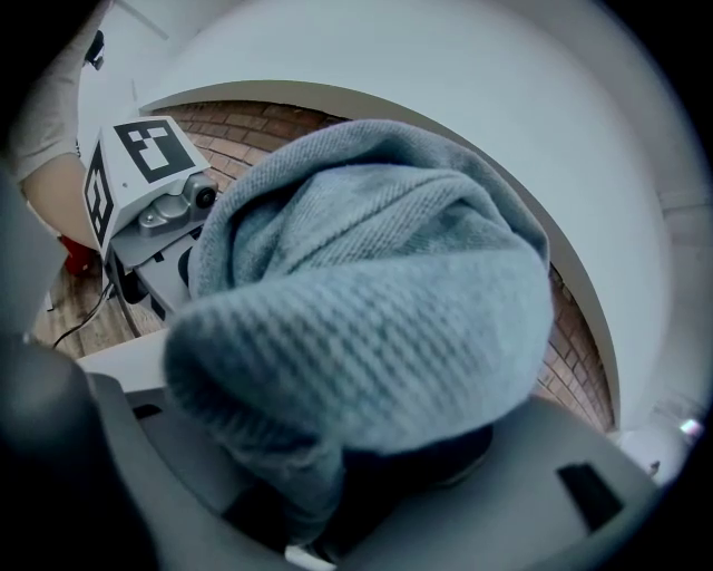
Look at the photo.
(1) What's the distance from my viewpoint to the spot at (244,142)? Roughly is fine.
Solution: approx. 38 centimetres
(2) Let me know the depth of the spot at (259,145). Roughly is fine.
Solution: approx. 37 centimetres
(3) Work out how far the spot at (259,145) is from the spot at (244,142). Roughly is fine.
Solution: approx. 7 centimetres
